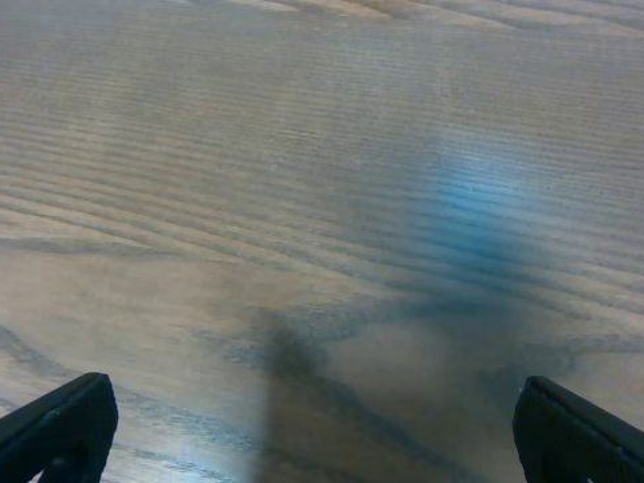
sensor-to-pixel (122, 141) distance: 25 cm.
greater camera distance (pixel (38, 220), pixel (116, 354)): Pixel (38, 220).
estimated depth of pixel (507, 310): 19 cm.
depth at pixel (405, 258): 20 cm.
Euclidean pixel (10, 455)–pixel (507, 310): 18 cm.
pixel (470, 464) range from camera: 17 cm.
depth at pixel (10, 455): 6 cm.
